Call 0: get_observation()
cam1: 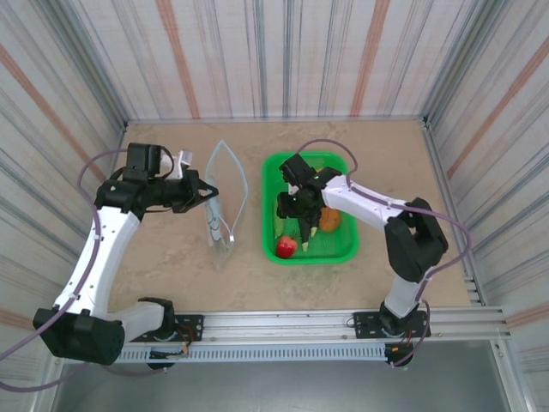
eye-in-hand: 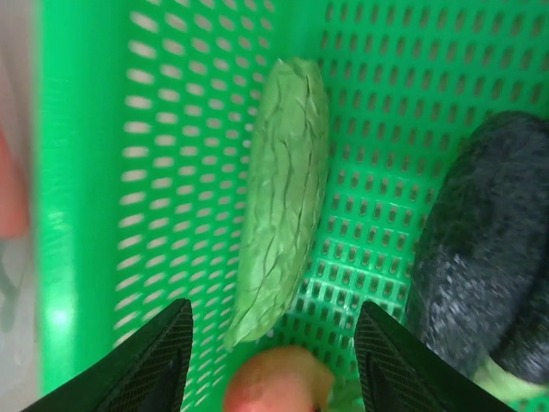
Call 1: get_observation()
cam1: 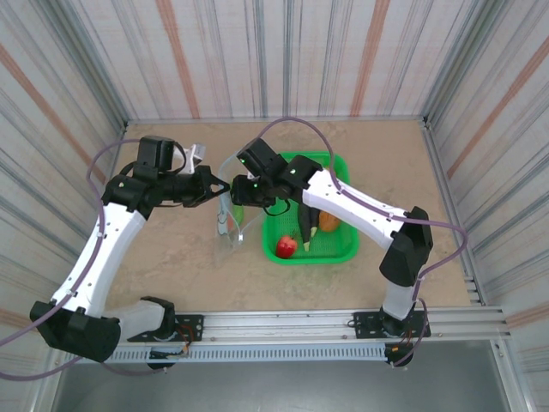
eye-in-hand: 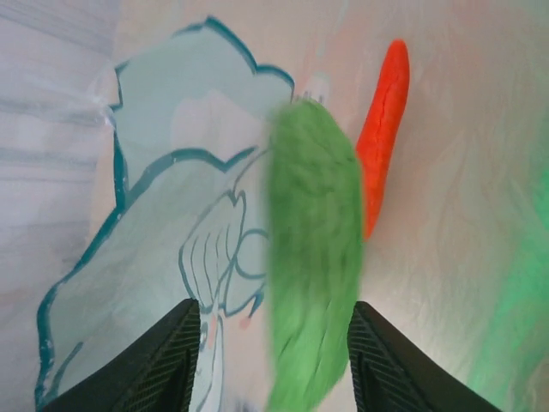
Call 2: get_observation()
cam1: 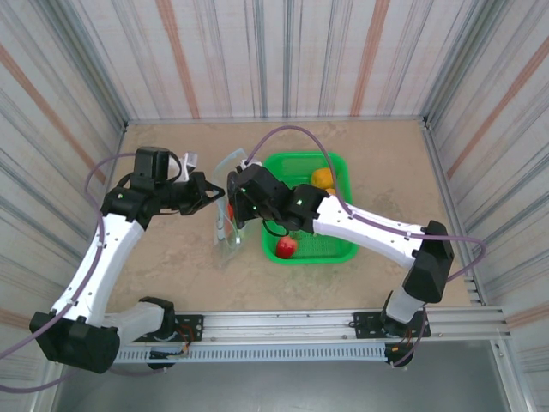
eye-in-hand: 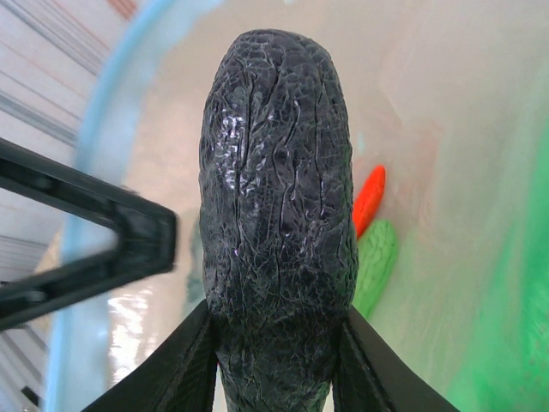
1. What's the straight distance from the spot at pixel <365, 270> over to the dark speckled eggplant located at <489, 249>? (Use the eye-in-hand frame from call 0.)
6.0 centimeters or so.
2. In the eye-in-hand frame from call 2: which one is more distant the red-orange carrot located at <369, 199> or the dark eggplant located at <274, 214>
The red-orange carrot is deeper.
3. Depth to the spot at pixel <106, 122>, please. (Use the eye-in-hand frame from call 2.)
Around 57.4 centimeters.
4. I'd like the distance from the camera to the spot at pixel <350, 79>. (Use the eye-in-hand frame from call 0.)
Maybe 14.9 centimeters.
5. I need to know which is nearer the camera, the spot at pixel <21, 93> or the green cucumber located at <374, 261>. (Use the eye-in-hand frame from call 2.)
The green cucumber located at <374, 261> is the nearer one.
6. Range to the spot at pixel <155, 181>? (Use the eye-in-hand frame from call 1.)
Roughly 43.2 centimeters from the viewpoint.
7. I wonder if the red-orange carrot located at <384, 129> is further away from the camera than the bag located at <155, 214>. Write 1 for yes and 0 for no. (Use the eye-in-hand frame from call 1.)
0
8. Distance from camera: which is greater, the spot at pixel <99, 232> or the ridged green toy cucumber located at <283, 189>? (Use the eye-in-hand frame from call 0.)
I think the ridged green toy cucumber located at <283, 189>.
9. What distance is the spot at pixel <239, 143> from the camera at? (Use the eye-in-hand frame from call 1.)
The depth is 35.7 centimeters.
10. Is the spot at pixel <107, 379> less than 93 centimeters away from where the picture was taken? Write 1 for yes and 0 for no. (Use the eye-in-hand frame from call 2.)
1
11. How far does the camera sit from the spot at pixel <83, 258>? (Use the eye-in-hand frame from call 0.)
The spot at pixel <83, 258> sits about 9.8 centimeters away.
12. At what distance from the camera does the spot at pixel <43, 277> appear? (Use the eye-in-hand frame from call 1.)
I'd estimate 55.8 centimeters.
